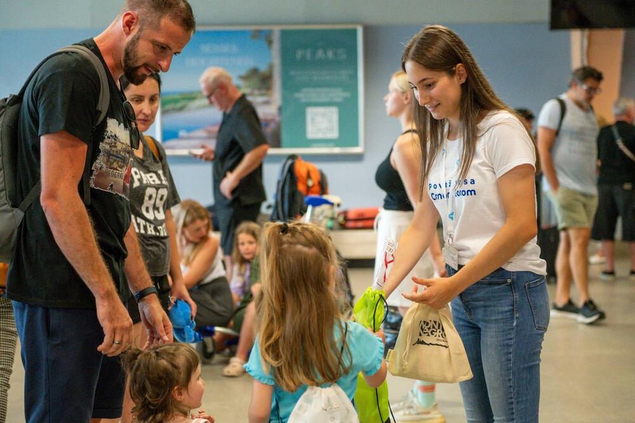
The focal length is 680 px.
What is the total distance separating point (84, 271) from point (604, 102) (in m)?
8.69

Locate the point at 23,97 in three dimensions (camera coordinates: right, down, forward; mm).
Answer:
(-708, -275, 1629)

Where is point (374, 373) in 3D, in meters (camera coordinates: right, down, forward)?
(0.15, 0.43, 1.79)

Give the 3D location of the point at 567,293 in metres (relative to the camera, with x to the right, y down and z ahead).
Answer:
(2.03, 0.67, 5.48)

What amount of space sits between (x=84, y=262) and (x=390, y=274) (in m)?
0.95

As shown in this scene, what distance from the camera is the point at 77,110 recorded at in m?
1.55

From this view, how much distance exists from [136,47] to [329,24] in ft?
23.8

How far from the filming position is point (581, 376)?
401 centimetres

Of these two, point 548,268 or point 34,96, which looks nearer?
point 34,96

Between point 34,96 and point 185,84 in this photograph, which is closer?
point 34,96

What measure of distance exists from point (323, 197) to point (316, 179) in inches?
44.7

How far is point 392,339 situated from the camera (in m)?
3.84

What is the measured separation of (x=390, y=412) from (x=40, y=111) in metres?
1.38

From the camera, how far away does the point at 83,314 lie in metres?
1.65

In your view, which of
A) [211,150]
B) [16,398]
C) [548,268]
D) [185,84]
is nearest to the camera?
[16,398]

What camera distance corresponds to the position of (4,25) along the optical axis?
8375mm

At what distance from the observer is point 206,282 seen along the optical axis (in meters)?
4.42

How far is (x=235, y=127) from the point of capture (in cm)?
491

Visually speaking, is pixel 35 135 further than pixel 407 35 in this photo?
No

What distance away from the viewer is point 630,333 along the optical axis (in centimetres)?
496

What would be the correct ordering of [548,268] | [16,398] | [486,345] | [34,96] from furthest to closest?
[548,268]
[16,398]
[486,345]
[34,96]

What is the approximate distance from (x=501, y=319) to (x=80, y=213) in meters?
1.11

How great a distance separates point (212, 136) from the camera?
863cm
